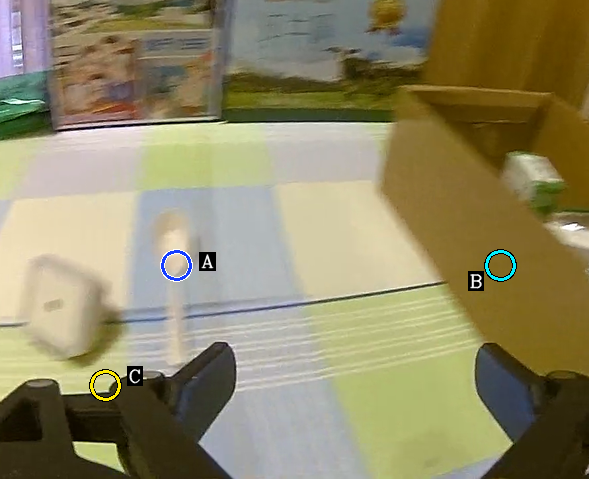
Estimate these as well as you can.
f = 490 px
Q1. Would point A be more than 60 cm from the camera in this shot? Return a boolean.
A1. false

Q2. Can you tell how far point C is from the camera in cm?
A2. 32.7

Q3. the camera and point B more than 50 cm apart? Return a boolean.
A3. false

